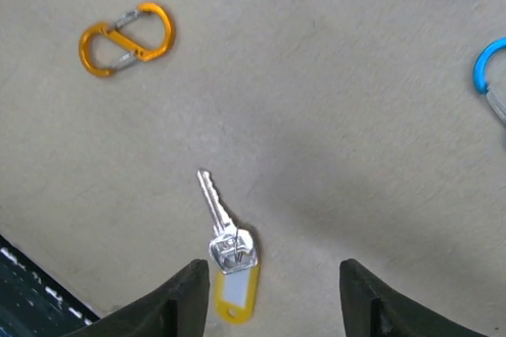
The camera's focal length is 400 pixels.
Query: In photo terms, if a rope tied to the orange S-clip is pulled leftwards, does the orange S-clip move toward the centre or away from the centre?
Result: away from the centre
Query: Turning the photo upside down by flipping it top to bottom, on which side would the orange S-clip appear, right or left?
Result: left
